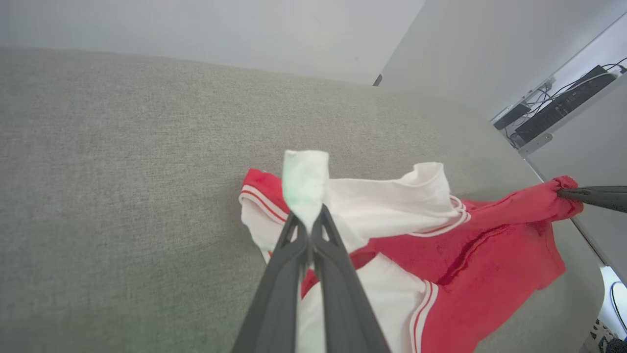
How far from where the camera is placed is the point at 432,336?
179mm

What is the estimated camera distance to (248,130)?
248 mm

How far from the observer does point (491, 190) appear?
379 millimetres

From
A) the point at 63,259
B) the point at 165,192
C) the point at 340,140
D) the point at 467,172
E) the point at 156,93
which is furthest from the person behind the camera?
the point at 467,172

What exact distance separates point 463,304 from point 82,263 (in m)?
0.285

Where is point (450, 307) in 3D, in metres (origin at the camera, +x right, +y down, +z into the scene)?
(0.116, 0.118, 0.196)

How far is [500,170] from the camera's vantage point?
448 millimetres

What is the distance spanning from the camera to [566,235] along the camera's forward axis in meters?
0.417

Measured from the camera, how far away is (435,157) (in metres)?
0.358

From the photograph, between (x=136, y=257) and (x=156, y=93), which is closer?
(x=136, y=257)

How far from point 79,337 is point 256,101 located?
0.801 feet

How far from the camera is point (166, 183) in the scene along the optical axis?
18.6cm

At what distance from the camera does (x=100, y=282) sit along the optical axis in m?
0.138

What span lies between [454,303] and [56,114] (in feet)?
1.204

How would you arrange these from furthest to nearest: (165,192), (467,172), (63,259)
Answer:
(467,172) > (165,192) > (63,259)

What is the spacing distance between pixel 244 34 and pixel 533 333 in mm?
636

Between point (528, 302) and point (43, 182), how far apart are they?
0.501 metres

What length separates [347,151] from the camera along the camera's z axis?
0.929 feet

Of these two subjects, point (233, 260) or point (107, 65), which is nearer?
point (233, 260)

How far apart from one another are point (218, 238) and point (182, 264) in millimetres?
28

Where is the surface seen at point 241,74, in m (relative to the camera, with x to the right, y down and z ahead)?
(-0.091, -0.120, 0.310)

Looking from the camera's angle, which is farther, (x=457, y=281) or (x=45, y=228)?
(x=457, y=281)

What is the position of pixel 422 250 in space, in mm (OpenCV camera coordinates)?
(108, 81, 233)
